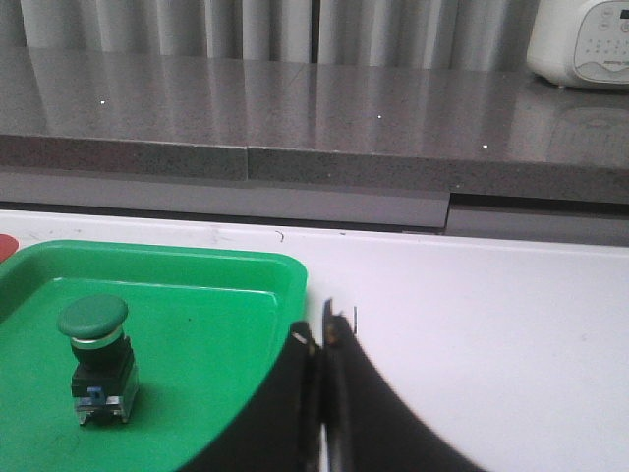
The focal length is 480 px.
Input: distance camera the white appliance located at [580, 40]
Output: 80.0cm
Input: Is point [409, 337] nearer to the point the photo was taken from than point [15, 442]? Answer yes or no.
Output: no
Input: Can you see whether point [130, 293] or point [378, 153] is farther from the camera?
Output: point [378, 153]
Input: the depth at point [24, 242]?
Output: 50.5cm
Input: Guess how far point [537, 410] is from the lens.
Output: 32.7cm
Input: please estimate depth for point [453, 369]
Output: 35.9cm
